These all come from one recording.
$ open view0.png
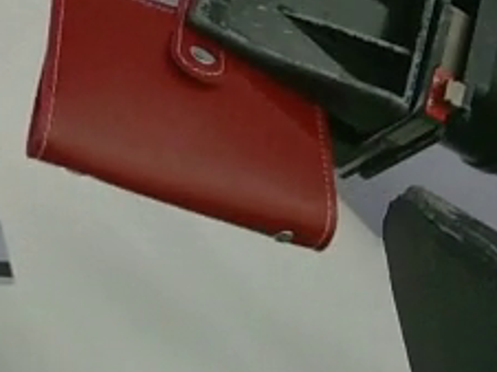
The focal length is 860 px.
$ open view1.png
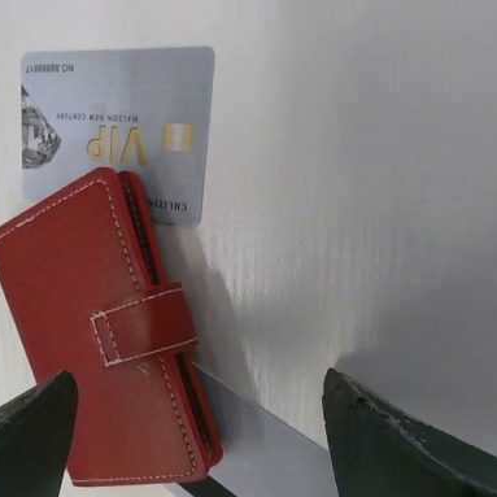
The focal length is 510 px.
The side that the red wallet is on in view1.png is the left.
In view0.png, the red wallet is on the left.
